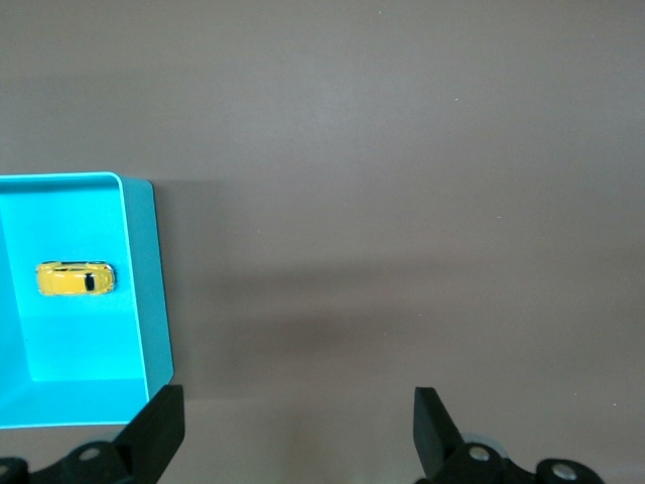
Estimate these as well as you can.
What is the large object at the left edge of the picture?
A bright blue bin
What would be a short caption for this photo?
Yellow toy car in a blue bin
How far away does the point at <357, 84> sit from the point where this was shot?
About 52.3 cm
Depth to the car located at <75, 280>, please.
About 53.7 cm
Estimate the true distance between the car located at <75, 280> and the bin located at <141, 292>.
About 11.9 cm
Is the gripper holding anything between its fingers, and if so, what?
No, there is nothing between the gripper's fingers.
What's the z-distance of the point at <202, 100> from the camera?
About 52.7 cm
